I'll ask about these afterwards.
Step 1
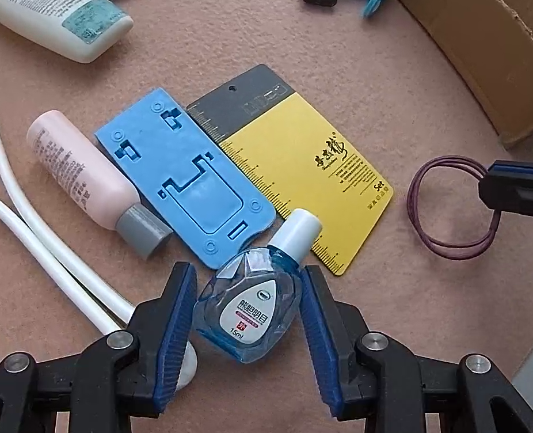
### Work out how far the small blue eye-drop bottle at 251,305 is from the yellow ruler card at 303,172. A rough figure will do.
0.07 m.

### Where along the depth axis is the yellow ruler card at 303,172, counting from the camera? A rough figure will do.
0.15 m.

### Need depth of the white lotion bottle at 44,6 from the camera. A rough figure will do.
0.12 m.

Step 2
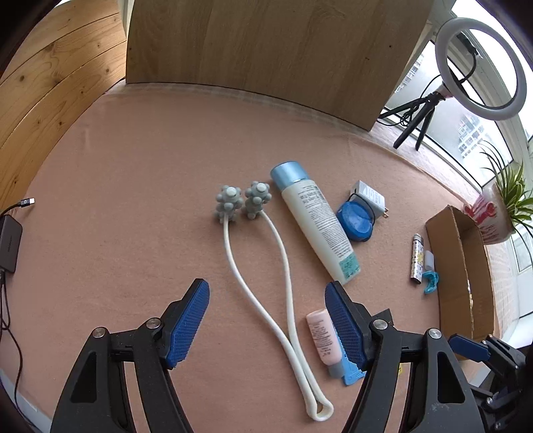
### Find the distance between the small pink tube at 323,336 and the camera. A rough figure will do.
0.16 m.

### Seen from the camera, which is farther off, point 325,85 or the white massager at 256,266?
Point 325,85.

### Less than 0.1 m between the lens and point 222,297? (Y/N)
N.

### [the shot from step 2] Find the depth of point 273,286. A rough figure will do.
0.19 m.

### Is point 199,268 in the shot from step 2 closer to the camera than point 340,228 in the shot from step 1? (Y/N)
N.

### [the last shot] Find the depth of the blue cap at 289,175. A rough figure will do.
0.21 m.

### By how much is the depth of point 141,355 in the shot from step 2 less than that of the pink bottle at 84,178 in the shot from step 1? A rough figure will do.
0.06 m.

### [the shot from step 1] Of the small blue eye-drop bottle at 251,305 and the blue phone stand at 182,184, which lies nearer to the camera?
The small blue eye-drop bottle.

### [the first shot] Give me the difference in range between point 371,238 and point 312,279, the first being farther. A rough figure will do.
0.04 m.

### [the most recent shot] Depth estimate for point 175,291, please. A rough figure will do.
0.16 m.

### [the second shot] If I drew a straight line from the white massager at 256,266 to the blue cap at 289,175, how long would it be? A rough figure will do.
0.10 m.

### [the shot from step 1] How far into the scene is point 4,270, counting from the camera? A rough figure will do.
0.11 m.

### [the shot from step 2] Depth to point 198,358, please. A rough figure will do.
0.14 m.

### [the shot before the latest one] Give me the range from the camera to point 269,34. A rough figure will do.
0.18 m.

